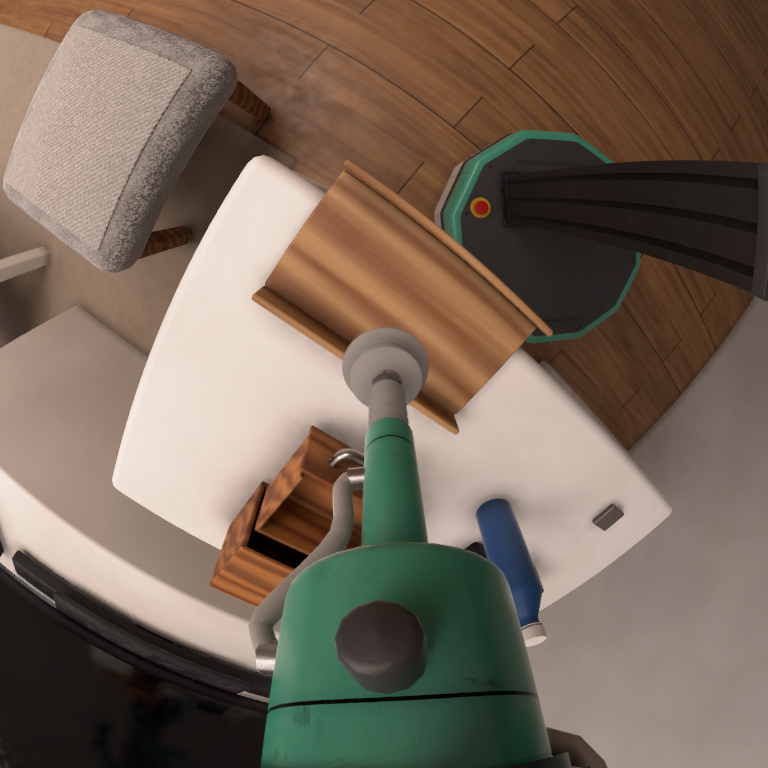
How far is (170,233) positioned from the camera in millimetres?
843

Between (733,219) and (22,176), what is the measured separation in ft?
4.052

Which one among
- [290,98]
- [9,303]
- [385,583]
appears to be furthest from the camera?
[9,303]

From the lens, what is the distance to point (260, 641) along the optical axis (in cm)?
6.6

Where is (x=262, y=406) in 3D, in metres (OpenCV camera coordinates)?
(-0.144, 0.027, 0.420)

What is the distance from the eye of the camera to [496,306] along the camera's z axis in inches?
14.39

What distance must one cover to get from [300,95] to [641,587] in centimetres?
200.4

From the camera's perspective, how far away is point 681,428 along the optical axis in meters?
1.215

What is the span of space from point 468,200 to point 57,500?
1163 mm

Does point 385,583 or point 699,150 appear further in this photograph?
point 699,150

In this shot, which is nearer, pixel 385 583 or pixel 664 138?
pixel 385 583

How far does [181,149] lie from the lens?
54.6 cm

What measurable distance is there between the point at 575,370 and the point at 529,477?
901 mm

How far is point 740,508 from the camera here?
31.99 inches

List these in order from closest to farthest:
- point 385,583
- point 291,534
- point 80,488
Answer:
1. point 385,583
2. point 291,534
3. point 80,488

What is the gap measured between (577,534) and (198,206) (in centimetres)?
126.4

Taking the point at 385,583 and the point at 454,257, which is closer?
the point at 385,583

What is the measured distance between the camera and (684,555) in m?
0.925

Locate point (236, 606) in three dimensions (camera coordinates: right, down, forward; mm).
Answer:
(-353, 532, 719)

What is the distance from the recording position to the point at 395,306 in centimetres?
36.4

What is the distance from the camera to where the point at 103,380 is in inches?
35.98

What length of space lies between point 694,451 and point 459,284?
1.460 metres

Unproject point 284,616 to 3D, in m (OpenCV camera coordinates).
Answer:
(-0.020, 0.046, 0.061)
